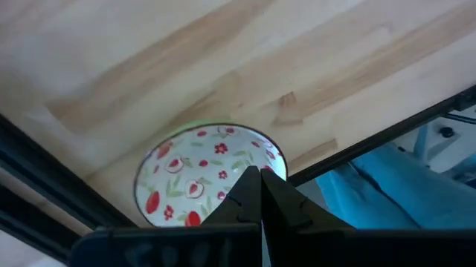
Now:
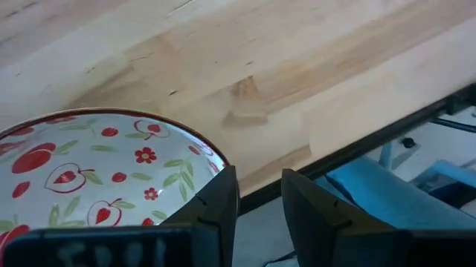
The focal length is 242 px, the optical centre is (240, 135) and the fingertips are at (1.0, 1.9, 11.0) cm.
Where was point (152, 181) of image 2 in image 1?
[224, 166]
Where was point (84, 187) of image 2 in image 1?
[183, 169]
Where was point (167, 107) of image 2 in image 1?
[235, 115]
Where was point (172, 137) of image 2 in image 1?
[240, 135]
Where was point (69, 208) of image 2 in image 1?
[175, 183]
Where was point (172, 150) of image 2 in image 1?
[238, 144]
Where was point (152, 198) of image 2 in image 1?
[224, 177]
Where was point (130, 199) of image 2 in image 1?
[209, 178]
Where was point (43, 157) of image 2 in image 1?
[166, 150]
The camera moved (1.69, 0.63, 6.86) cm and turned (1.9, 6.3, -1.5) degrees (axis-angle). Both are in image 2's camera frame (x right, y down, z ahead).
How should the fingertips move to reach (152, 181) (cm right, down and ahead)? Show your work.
In image 1: (224, 166)
Lens distortion: small
Corrected for the turn = (224, 166) rotated by (-1.9, -6.3, 1.5) degrees = (196, 174)
Parallax in x = 196 - 152 = 44 px
Pixels from centre = 196 - 240 = -44 px
Depth = (focal length * move right - pixels from centre * move ahead) / parallax = (242 * 1.69 - (-44) * 6.86) / 44 = (408.98 - (-301.84)) / 44 = 710.82 / 44 = 16.2 cm
Right of the camera = (x - centre x) * depth / focal length = (152 - 240) * 16.2 / 242 = -5.9 cm
Down from the camera = (y - centre y) * depth / focal length = (181 - 135) * 16.2 / 242 = 3.1 cm
From the fingertips = (right, down, depth) - fingertips = (-5.9, 3.1, 16.2) - (1.0, 1.9, 11.0) = (-6.9, 1.2, 5.2) cm
If I closed now, would that point be between the fingertips? no
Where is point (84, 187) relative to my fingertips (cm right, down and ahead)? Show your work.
In image 1: (183, 169)
Lens distortion: small
Corrected for the turn = (183, 169) rotated by (-1.9, -6.3, 1.5) degrees = (153, 177)
Parallax in x = 153 - 84 = 69 px
Pixels from centre = 153 - 240 = -87 px
Depth = (focal length * move right - pixels from centre * move ahead) / parallax = (242 * 1.69 - (-87) * 6.86) / 69 = (408.98 - (-596.82)) / 69 = 1005.8 / 69 = 14.6 cm
Right of the camera = (x - centre x) * depth / focal length = (84 - 240) * 14.6 / 242 = -9.4 cm
Down from the camera = (y - centre y) * depth / focal length = (187 - 135) * 14.6 / 242 = 3.1 cm
From the fingertips = (right, down, depth) - fingertips = (-9.4, 3.1, 14.6) - (1.0, 1.9, 11.0) = (-10.4, 1.2, 3.6) cm
If I closed now, would that point be between the fingertips? no
